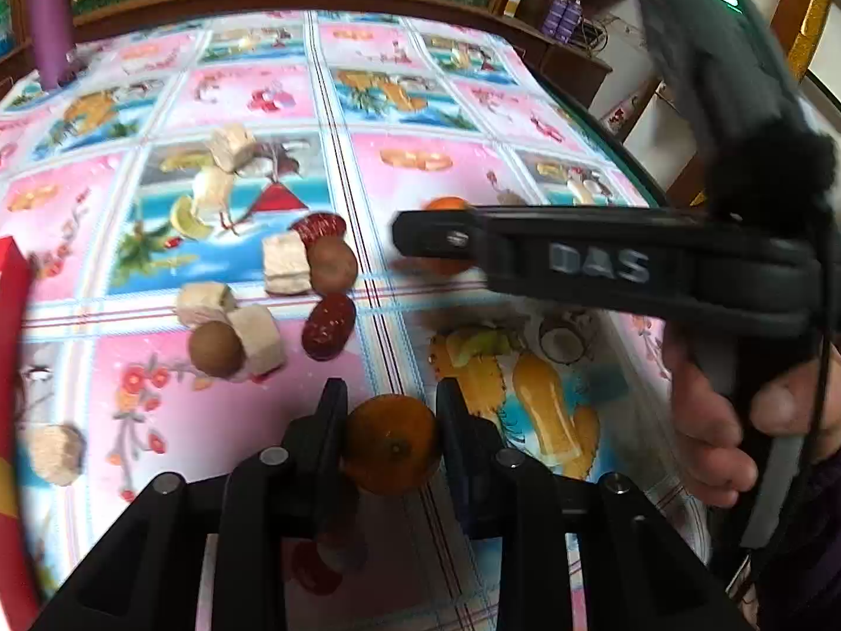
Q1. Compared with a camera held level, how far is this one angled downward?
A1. 54 degrees.

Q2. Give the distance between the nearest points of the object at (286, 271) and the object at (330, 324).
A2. 1 cm.

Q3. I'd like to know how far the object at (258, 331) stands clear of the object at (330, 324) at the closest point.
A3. 1 cm.

